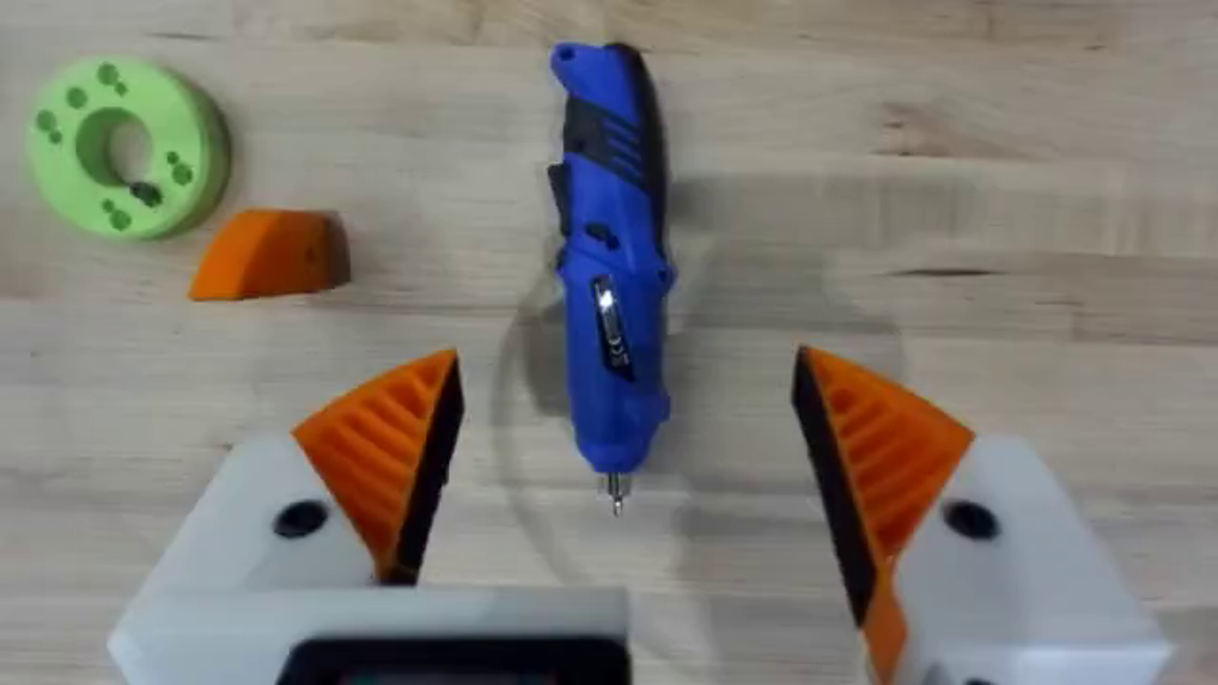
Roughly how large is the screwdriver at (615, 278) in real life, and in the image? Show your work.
Real size ≈ 19.8 cm
Opposite edges: (598, 47), (630, 474)
Size in the image = √((630 − 598)² + (474 − 47)²) = 428 px
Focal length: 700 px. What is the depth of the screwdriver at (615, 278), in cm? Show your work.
Depth = focal length × real size ÷ size in the image = 700 × 19.8 ÷ 428 = 32.4 cm
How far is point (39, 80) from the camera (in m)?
0.353
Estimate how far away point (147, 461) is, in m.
0.373
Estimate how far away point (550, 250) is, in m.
0.358
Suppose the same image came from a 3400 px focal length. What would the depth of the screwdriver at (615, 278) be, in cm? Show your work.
Depth = focal length × real size ÷ size in the image = 3400 × 19.8 ÷ 428 = 157.3 cm
